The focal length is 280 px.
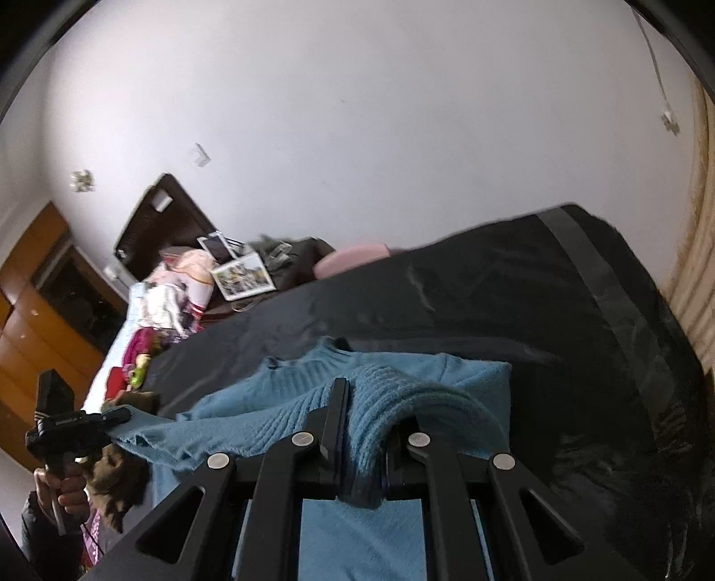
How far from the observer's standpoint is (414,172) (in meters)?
0.729

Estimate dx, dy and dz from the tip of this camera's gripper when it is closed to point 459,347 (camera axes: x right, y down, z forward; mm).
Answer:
(105, 0, 159)

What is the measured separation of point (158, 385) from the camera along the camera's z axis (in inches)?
21.60

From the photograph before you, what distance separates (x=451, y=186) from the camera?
0.728 m

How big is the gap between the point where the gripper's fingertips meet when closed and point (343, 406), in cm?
3.1

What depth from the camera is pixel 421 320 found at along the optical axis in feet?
1.100

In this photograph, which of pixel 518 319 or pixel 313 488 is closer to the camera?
pixel 313 488

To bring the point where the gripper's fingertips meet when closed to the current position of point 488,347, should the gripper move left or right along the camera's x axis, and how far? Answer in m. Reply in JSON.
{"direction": "right", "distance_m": 0.132}

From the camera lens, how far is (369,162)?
0.744m

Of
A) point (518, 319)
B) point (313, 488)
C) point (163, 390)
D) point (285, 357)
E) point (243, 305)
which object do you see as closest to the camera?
point (313, 488)

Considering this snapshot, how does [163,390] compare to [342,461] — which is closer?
[342,461]

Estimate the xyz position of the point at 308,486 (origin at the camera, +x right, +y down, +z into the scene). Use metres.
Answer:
(-0.015, 0.049, 0.068)

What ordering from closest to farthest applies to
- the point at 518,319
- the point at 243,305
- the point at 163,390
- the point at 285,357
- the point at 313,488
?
1. the point at 313,488
2. the point at 518,319
3. the point at 285,357
4. the point at 163,390
5. the point at 243,305

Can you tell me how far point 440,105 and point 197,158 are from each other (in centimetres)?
91.6

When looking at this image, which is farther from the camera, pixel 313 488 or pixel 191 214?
pixel 191 214

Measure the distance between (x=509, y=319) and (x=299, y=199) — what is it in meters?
0.856

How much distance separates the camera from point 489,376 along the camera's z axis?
7.67 inches

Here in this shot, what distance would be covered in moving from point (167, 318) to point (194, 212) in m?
0.582

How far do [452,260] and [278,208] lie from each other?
81.4cm

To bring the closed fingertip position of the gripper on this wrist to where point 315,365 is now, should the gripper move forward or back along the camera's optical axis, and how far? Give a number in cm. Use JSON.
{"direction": "forward", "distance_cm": 18.7}

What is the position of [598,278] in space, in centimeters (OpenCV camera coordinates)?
(28.7, -4.4, 24.7)

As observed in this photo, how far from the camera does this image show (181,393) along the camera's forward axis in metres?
0.486

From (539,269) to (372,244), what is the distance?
73.2 centimetres

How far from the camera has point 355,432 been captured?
0.281 ft

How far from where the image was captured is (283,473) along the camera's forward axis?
0.064 metres

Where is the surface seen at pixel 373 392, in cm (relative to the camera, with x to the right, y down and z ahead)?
(0.4, 2.7, 9.7)

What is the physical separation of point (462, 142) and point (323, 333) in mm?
623
